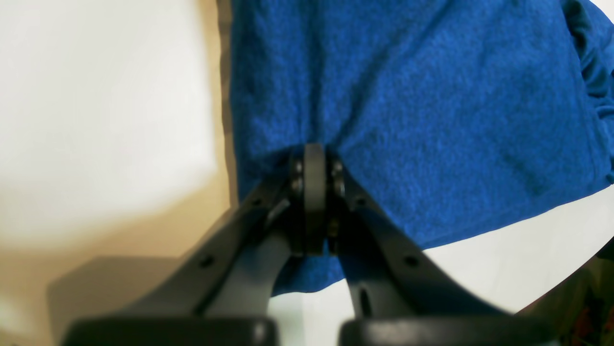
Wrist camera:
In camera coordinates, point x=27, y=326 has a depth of 9.7 cm.
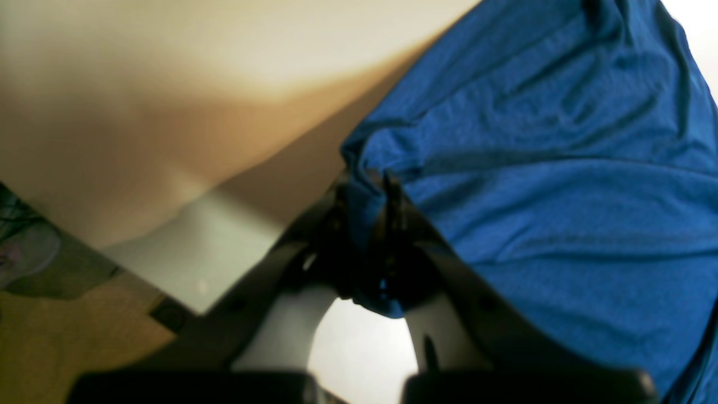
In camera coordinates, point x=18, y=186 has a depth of 13.8 cm.
